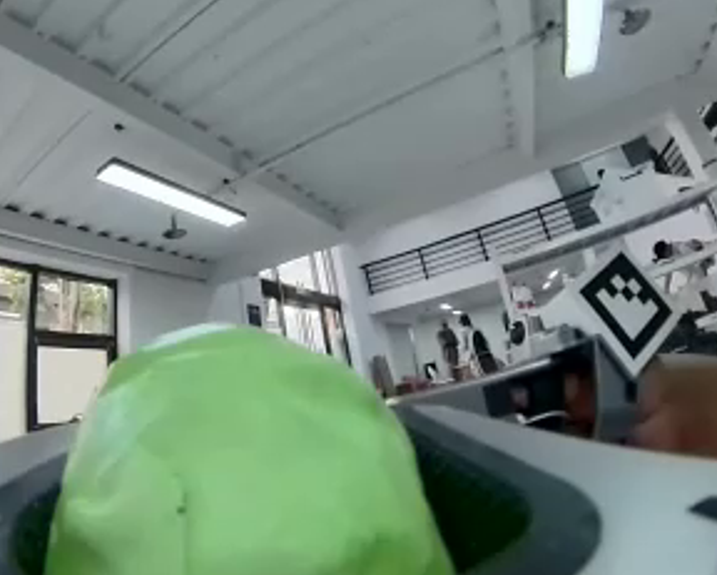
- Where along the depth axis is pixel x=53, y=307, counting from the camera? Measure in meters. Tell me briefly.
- From where the picture was taken, pixel x=53, y=307 is about 2.897 m away.
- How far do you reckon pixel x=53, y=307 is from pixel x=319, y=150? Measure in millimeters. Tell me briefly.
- From pixel x=53, y=307 to pixel x=319, y=150 it is 2973 mm.
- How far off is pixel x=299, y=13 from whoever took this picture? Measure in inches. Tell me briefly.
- The camera sees pixel x=299, y=13 at a depth of 60.0 in.
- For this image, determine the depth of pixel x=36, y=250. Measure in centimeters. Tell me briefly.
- The depth of pixel x=36, y=250 is 261.5 cm.
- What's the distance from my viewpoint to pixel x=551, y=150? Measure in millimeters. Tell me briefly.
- In camera coordinates, pixel x=551, y=150 has a depth of 3346 mm.
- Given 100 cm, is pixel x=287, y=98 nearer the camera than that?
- no
